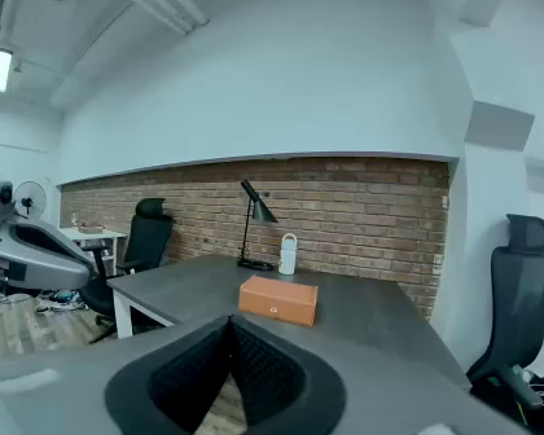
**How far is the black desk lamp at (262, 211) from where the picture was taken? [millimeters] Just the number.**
1122

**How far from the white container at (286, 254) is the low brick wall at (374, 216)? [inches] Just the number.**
21.5

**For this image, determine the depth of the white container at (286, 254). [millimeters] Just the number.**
1091

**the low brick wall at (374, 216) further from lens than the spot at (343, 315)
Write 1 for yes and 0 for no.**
1

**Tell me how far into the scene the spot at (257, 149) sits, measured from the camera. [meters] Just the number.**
1.170

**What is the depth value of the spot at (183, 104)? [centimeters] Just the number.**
135.9

